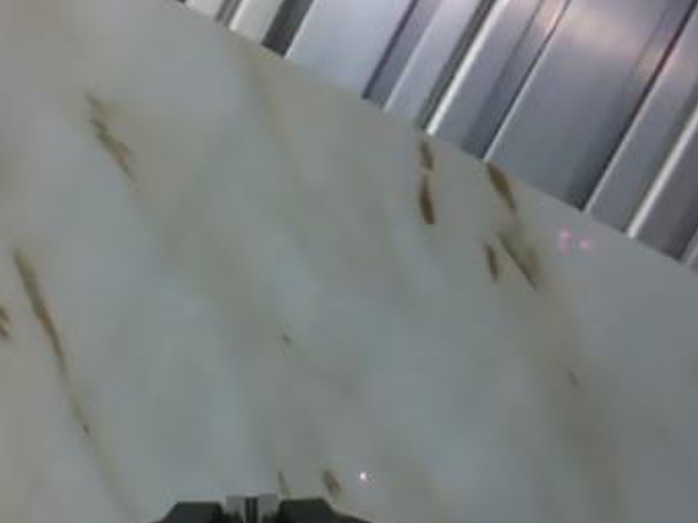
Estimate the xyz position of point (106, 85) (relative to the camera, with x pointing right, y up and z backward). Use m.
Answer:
(-0.087, 0.063, -0.327)

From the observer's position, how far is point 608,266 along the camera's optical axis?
34.2cm

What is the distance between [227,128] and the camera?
0.331 metres

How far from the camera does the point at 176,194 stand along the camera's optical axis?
33.1 cm

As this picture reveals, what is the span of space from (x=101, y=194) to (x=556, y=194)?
164 mm

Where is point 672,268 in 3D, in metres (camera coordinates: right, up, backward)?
(0.114, -0.003, -0.343)

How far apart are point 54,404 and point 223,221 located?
0.092 m

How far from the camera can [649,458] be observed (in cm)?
34.7

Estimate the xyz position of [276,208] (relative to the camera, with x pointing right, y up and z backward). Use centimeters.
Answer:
(-2.6, 1.9, -33.4)

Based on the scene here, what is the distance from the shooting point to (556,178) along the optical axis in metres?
0.342

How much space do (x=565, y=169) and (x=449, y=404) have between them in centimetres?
9.4

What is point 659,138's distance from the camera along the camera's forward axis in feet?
1.126

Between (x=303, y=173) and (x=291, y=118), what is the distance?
2.0cm

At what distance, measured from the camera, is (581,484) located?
346mm

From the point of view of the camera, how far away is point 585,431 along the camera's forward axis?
0.345 meters

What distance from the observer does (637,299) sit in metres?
0.343

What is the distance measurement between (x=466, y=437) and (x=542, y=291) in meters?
0.059

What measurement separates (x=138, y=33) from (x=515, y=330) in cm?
17.2
